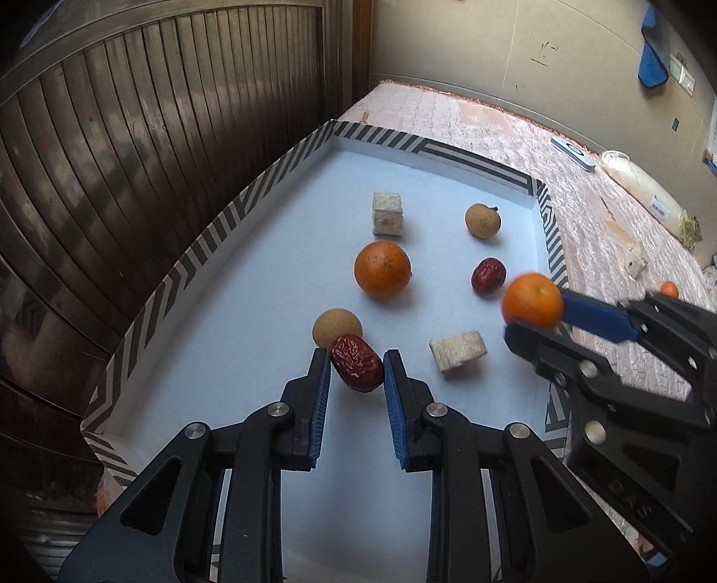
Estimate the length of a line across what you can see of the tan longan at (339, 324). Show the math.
Actual size ≈ 2.4 cm
Endpoints: (312, 335), (357, 318)
Size in pixels = sqrt((357 - 312)^2 + (335 - 318)^2) = 48 px
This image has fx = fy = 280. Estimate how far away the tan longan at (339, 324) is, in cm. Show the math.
Distance = focal length * actual size / size in pixels = 280 * 2.4 / 48 = 14.0 cm
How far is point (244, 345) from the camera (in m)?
0.147
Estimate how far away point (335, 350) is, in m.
0.119
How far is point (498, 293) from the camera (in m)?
0.172
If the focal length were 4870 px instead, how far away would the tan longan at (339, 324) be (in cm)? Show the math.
Distance = focal length * actual size / size in pixels = 4870 * 2.4 / 48 = 243.5 cm
